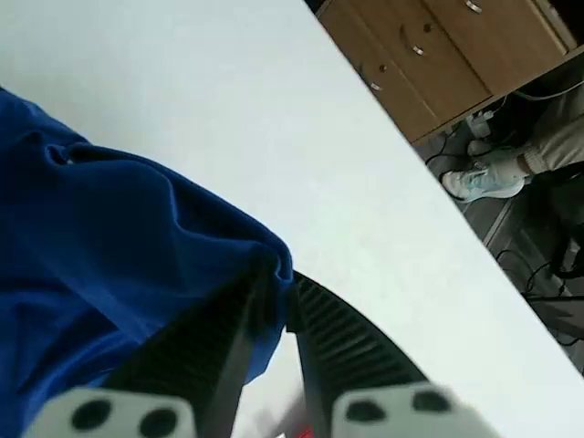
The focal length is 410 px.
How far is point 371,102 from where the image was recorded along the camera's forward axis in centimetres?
44.1

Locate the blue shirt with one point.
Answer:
(109, 246)

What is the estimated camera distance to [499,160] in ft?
5.063

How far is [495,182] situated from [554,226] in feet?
1.944

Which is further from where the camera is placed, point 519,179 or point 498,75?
point 519,179

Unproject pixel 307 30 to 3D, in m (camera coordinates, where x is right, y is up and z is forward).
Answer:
(0.007, 0.193, 0.422)

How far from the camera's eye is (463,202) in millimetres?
1666

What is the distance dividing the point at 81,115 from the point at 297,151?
0.175 m

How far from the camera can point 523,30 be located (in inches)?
42.72

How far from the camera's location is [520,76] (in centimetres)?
115.2

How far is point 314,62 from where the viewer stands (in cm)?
41.5

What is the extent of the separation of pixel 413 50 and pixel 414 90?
0.433 ft

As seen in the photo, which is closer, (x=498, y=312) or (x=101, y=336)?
(x=101, y=336)

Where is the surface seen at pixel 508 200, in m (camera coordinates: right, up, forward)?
(0.914, 0.084, 1.813)

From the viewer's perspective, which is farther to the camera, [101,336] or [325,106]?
[325,106]

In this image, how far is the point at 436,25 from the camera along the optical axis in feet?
3.969

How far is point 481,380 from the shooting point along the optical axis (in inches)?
16.08

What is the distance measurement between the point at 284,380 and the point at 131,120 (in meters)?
0.229
